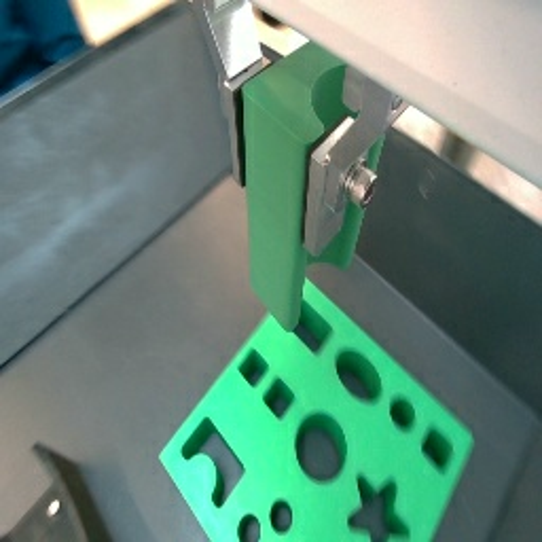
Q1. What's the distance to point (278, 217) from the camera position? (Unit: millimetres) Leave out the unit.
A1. 139

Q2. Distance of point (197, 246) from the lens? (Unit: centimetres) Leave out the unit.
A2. 52.0

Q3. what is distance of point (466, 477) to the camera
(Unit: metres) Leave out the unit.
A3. 0.362

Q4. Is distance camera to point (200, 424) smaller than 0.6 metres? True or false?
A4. True

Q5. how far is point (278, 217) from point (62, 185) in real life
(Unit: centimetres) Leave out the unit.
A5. 44.0

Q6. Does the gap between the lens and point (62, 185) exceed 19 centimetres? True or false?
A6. True

